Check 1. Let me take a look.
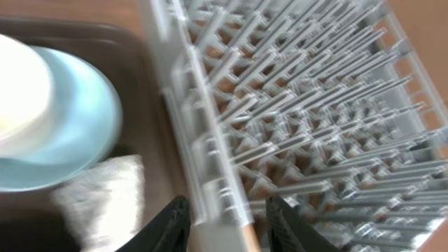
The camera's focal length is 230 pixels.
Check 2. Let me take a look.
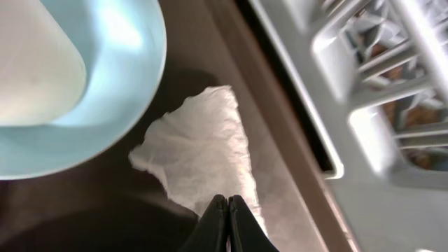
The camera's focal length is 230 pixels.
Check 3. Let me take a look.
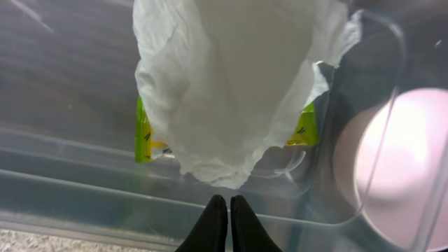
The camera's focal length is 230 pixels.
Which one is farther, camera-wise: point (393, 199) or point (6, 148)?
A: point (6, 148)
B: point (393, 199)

B

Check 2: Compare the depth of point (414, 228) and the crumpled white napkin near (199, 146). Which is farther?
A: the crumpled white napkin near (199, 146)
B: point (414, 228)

A

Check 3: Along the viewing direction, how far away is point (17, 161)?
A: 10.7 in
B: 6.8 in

B

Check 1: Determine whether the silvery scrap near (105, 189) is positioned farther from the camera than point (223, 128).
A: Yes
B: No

B

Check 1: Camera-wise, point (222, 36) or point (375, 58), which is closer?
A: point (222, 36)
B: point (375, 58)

A

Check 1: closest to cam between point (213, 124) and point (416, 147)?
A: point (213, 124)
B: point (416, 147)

A

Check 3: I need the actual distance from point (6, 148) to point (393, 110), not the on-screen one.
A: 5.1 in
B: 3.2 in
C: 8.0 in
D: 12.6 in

D

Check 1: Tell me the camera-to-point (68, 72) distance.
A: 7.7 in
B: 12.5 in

A

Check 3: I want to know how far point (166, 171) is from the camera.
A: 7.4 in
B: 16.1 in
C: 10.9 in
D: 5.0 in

A

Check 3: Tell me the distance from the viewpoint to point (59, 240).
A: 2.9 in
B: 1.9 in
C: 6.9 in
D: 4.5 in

C

